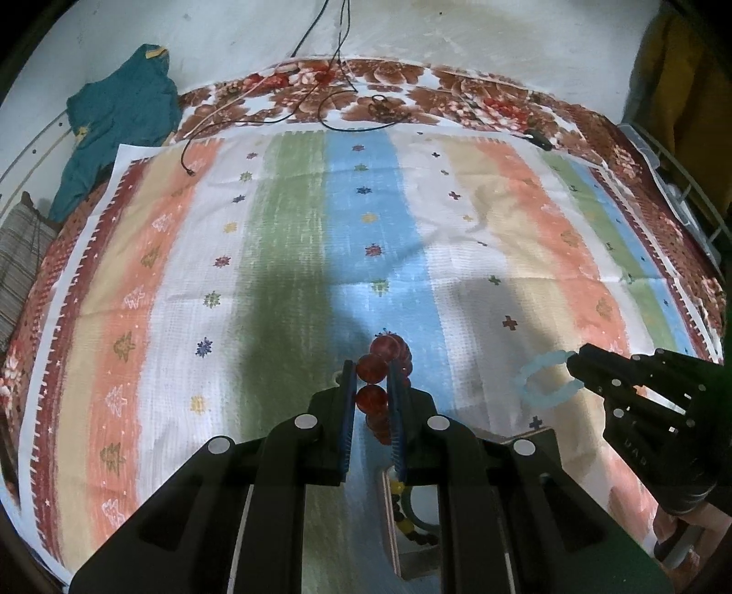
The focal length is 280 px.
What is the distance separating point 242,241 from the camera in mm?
329

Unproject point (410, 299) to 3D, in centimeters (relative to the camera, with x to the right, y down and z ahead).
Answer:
(4.3, -0.3, 30.2)

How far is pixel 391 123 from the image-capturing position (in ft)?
1.73

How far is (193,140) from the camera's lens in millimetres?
463

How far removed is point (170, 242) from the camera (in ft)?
1.05

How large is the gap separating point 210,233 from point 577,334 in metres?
0.51

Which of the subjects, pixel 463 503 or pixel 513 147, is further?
pixel 513 147

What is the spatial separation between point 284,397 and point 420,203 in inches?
12.25

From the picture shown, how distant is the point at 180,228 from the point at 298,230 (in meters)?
0.19

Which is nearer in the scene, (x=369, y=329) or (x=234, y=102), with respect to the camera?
(x=369, y=329)

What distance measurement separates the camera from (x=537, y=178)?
0.47 meters

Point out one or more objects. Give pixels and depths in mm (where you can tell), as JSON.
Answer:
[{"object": "striped cloth", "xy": [284, 238], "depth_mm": 336}, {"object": "red bead bracelet", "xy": [382, 366]}, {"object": "teal garment", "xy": [119, 124]}, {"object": "open wooden box", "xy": [398, 526]}, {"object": "floral bedspread", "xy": [412, 92], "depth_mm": 592}]

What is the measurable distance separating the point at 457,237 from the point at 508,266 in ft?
0.25

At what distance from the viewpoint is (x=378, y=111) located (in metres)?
0.55

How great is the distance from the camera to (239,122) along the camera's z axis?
0.50m

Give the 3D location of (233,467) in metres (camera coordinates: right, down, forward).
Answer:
(-0.037, 0.045, 0.060)

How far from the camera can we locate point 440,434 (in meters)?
0.07

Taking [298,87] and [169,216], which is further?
[298,87]
